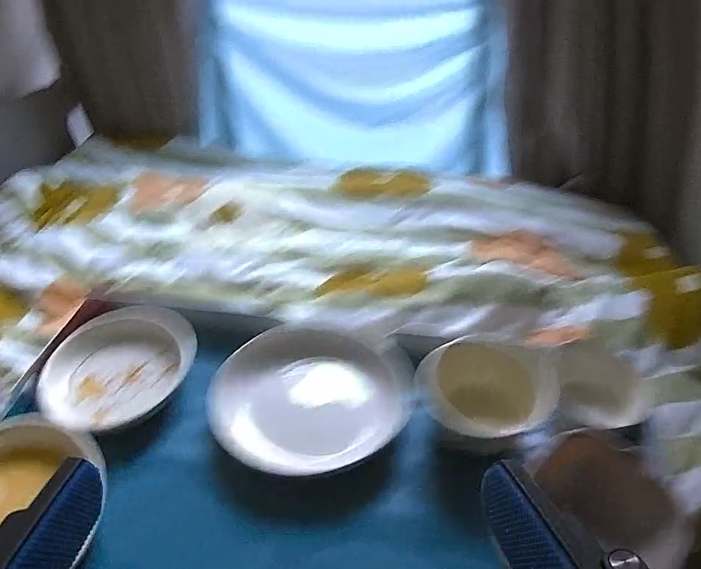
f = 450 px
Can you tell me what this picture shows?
Several bowls and dishes sit on a blue surface in front of a bed with patterned bedding, with a light blue cloth and dark curtains behind it.
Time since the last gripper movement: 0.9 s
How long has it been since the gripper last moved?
It has been 0.9 seconds since the gripper last moved.
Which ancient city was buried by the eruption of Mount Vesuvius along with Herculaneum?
Pompeii
Compared to the point at x=167, y=357, how much farther from the lens is the point at x=52, y=121?
About 30 inches
Work out whether the point at x=183, y=106 or the point @ x=288, y=568 is the more distant one.
The point at x=183, y=106
When you look at this picture and think about how far things are from the camera, which would you say is nearer, the light blue sheet @ x=347, y=76 or the flowered quilt @ x=288, y=252?
The flowered quilt
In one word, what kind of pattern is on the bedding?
Floral
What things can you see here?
Bowls, dishes, patterned bedding, curtains, gripper fingers
